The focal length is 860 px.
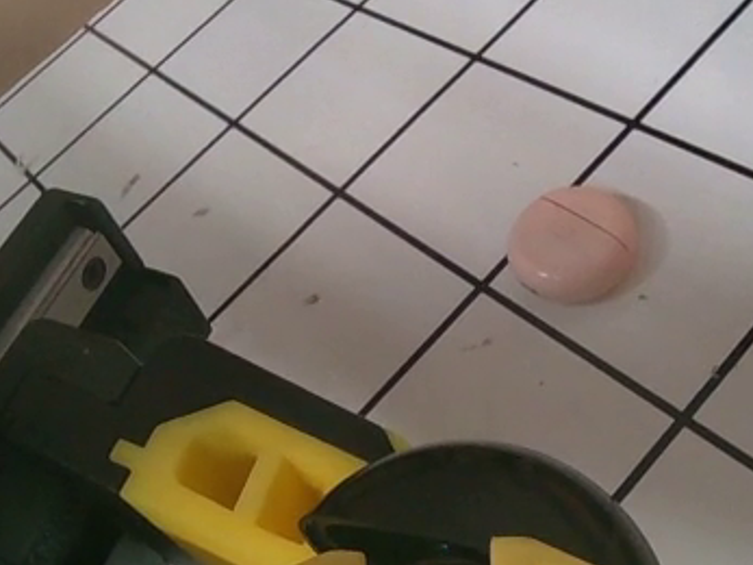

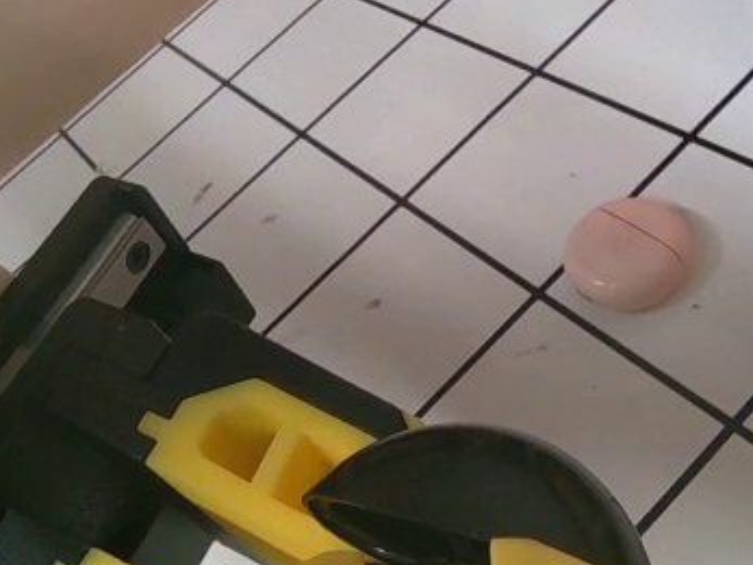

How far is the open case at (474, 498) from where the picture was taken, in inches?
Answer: 4 inches
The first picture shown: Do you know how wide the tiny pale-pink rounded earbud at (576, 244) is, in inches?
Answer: 2 inches
